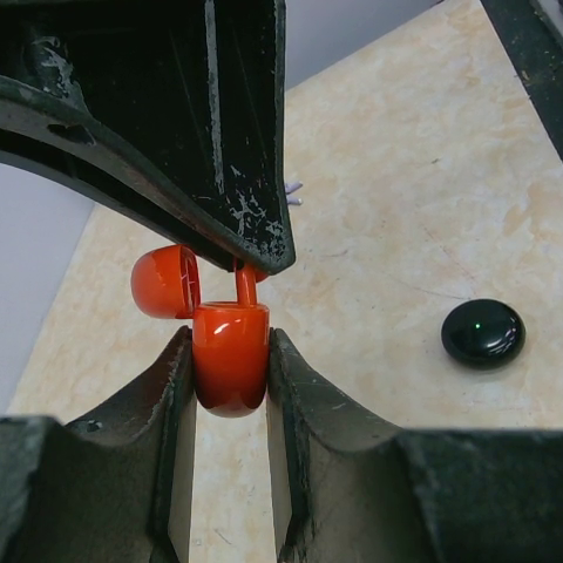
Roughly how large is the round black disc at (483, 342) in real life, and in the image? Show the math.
Real span ≈ 4.6 cm
Edge pixels: (483, 299), (483, 368)
Span in the image = 368 - 299 = 69 px
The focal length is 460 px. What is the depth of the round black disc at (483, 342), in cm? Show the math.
Depth = focal length × real span / span in the image = 460 × 4.6 / 69 = 30.7 cm
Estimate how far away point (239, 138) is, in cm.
12.7
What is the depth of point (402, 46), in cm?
56.5
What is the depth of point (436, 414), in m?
0.298
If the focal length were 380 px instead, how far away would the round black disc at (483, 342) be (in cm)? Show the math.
Depth = focal length × real span / span in the image = 380 × 4.6 / 69 = 25.3 cm
